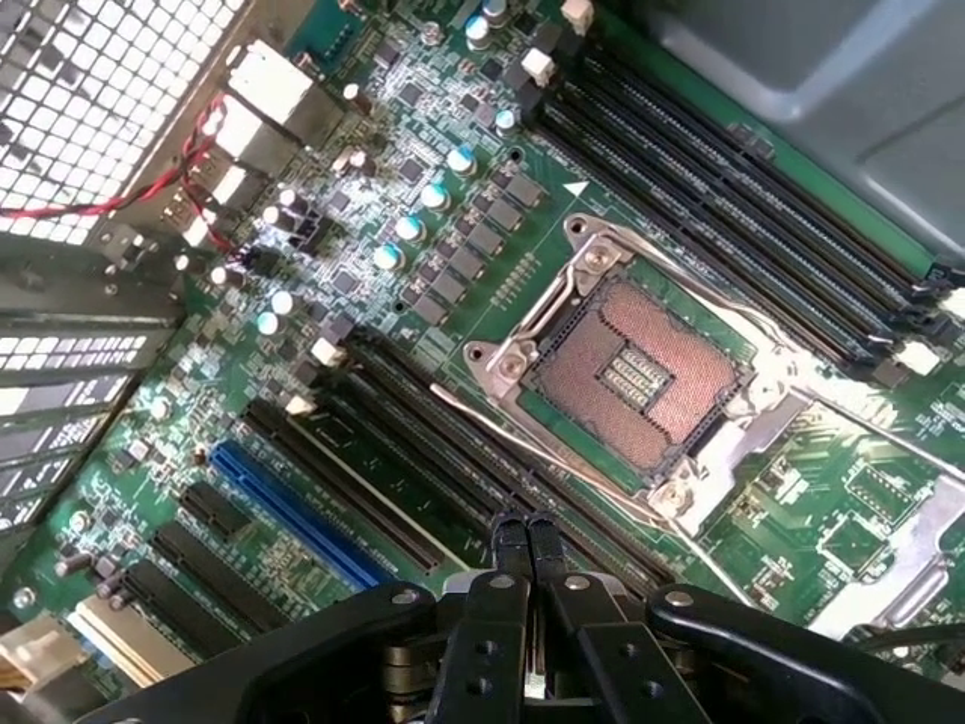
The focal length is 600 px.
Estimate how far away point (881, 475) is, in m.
0.194
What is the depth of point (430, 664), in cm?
9.9
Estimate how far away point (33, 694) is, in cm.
22.7
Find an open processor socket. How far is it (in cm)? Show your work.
Location: (635, 371)
Endpoints: (545, 294), (746, 456)
Apparent size = sqrt((746 - 545)^2 + (456 - 294)^2) = 258 px
Real size: about 8.4 cm
Depth = focal length * real size / apparent size = 600 * 8.4 / 258 = 19.5 cm
